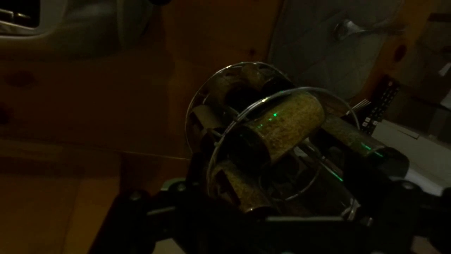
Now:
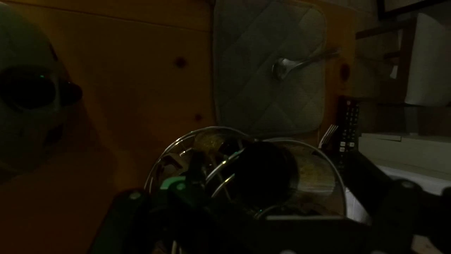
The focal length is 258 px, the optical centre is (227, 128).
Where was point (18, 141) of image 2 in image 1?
[136, 25]
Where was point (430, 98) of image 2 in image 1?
out of view
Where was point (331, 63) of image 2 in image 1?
[391, 40]
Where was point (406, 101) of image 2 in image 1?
[442, 102]
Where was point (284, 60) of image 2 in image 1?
[349, 22]
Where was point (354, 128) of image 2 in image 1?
[384, 109]
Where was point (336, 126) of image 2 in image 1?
[368, 102]
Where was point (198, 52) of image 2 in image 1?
out of view
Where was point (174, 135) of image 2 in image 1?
[226, 62]
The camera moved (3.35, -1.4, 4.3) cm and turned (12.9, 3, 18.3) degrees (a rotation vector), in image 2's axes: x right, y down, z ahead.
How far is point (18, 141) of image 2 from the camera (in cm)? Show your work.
Same point in image 1: (136, 25)
Lens distortion: small
Without the rotation = (136, 25) rotated by (-12.9, -3, -18.3) degrees = (107, 120)
Disparity in x = 107 - 18 = 89 px
Pixels from centre = 107 - 227 = -120 px
Depth = (focal length · move right - pixels from centre · move ahead) / disparity = (258 · 3.35 - (-120) · 4.3) / 89 = (864.3 - (-516)) / 89 = 1380.3 / 89 = 15.5 cm
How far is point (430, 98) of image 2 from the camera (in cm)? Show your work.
Same point in image 1: out of view, so can't triangulate
Depth ≈ 138.8 cm
